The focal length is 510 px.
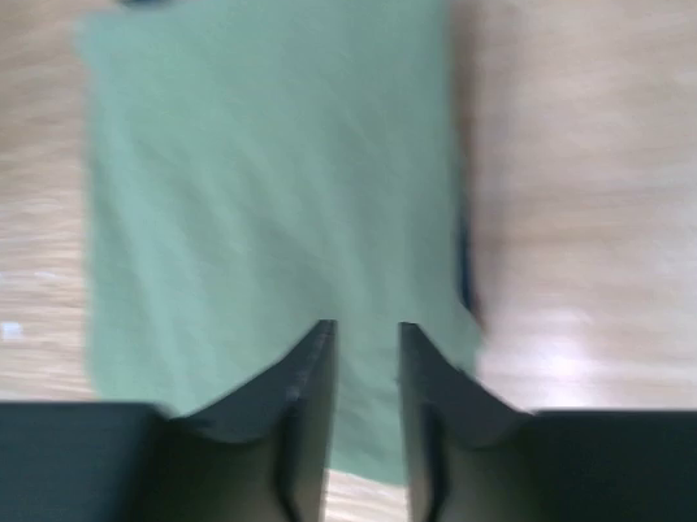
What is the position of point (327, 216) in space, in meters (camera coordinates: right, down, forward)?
(-0.010, -0.022, 0.256)

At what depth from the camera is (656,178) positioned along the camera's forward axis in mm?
187

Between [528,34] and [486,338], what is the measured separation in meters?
0.129

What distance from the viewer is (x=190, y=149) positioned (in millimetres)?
289

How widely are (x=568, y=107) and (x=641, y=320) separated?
3.55 inches

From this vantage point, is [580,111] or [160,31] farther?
[160,31]

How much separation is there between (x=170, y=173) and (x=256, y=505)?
0.881 feet

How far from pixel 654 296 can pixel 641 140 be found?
61 millimetres

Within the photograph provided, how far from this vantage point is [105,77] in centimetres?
30.8

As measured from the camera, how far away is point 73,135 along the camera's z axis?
1.084 ft

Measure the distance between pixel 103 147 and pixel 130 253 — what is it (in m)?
0.067

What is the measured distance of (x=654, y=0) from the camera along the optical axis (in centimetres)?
17.8

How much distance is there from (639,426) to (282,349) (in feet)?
0.850

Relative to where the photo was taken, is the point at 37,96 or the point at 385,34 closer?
the point at 385,34

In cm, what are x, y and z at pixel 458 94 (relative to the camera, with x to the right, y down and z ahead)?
(4.7, -7.1, 21.6)

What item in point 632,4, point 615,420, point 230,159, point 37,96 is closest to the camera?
point 615,420

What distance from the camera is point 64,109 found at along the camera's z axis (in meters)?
0.330

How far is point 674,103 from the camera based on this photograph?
181 mm

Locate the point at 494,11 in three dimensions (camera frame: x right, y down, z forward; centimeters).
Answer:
(5.9, -10.1, 20.4)

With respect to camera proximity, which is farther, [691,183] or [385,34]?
[385,34]

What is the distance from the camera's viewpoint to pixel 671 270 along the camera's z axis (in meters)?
0.190

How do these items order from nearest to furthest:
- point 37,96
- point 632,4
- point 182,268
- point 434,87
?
point 632,4
point 434,87
point 182,268
point 37,96

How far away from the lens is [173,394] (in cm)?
32.8
